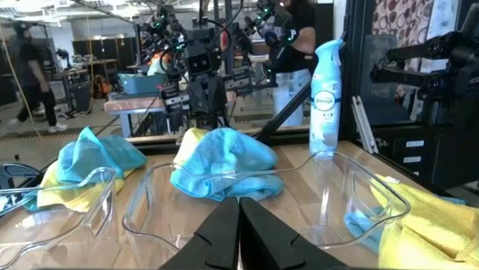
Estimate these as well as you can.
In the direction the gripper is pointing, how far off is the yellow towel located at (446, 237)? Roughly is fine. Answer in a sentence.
Measured along the approach axis, the fingertips are short of the yellow towel located at (446, 237) by 0.13m.
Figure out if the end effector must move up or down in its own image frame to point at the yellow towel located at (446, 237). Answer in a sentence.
In image space, the end effector points at the yellow towel located at (446, 237) after moving down.
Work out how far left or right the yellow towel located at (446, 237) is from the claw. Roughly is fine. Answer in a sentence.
The horizontal offset in the image from the tool tip to the yellow towel located at (446, 237) is 0.20m right.
